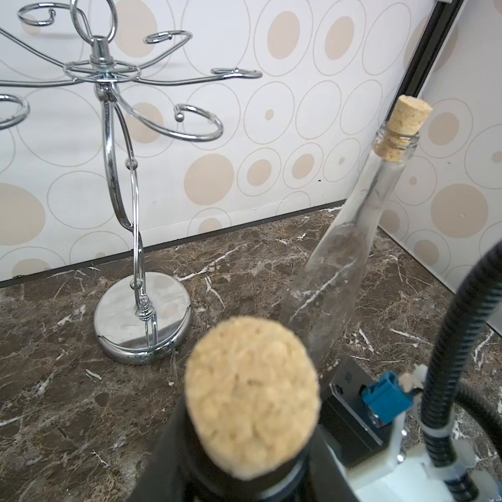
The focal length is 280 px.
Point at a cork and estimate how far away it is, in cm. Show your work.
Pixel: (250, 373)
Endpoints: (190, 419), (314, 369)
Span in the image = √((314 - 190)² + (419 - 369)²) = 134 px
Actual span ≈ 2.6 cm
Distance = focal length × actual span / span in the image = 280 × 2.6 / 134 = 5.4 cm
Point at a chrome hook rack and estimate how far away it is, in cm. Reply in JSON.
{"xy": [142, 330], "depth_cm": 40.2}
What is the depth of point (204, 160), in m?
0.52
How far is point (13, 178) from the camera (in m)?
0.40
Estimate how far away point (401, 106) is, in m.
0.18
